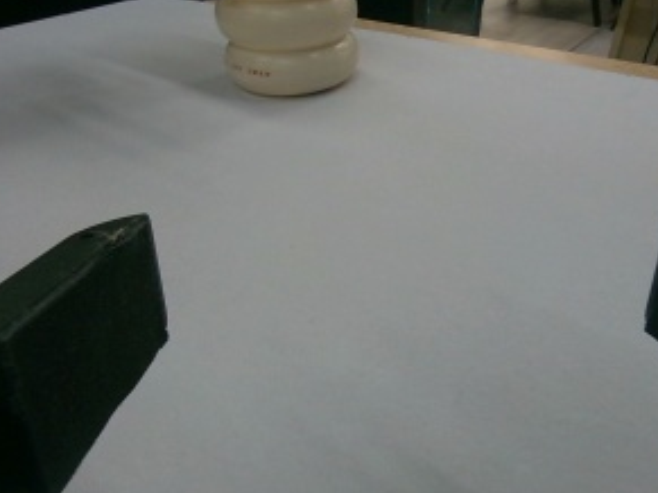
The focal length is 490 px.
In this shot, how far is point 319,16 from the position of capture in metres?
0.331

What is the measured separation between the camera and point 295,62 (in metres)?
0.344

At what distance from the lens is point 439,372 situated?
0.165 m

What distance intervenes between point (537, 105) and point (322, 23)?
15.9 cm

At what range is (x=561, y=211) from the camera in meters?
0.231

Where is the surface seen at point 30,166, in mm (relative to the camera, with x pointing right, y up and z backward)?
(-176, 48, -305)

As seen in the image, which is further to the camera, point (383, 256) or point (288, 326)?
point (383, 256)

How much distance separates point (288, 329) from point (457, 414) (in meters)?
0.069

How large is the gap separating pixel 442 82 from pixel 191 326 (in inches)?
10.97

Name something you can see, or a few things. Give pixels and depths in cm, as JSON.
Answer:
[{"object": "cup", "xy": [288, 37], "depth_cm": 33.3}]

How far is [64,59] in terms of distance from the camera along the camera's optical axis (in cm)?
47.0

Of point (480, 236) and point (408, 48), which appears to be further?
point (408, 48)

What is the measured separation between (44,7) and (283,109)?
68.0cm

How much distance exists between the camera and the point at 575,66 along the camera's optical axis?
1.261 feet

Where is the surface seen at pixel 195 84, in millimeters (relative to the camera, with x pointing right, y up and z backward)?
(-105, 128, -397)

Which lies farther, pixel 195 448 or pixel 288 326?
pixel 288 326

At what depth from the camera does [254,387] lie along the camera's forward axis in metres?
0.168

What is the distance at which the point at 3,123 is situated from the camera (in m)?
0.358
